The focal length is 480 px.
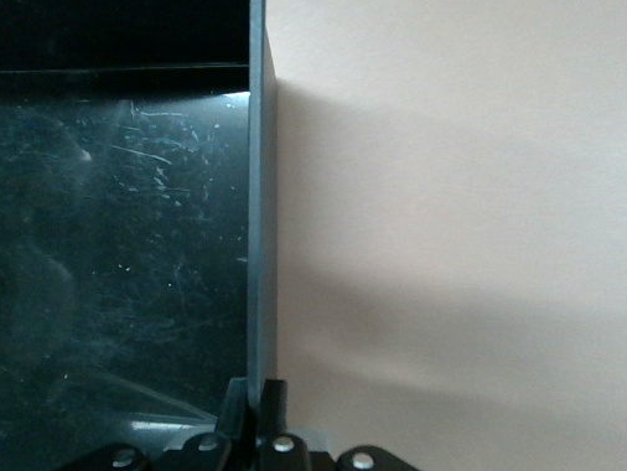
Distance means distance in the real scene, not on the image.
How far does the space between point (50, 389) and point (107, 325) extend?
0.149ft

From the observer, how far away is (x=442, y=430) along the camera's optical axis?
0.827 feet

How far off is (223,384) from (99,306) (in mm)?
72

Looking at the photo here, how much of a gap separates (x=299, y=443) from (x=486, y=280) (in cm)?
15.8

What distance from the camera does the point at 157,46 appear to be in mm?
197

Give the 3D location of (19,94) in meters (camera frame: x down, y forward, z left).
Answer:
(-0.068, 0.225, 0.143)

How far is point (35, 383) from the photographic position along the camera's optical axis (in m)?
0.23

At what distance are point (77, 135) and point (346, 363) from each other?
17.6cm

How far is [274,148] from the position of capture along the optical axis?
0.635ft

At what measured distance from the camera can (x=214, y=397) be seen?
23.1 cm

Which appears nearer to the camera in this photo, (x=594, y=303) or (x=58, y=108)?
(x=58, y=108)

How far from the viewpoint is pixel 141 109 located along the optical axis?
0.736 ft

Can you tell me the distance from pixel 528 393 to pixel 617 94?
0.15 m

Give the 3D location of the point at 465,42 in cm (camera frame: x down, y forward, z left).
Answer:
(-9.4, 23.5, -7.3)

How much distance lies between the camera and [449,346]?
0.815 feet

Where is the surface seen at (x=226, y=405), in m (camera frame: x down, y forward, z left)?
(0.049, 0.138, 0.025)

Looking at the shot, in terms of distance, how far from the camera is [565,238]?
9.57 inches

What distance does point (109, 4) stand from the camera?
0.518 ft

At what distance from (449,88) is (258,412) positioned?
0.584ft

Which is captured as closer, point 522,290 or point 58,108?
point 58,108
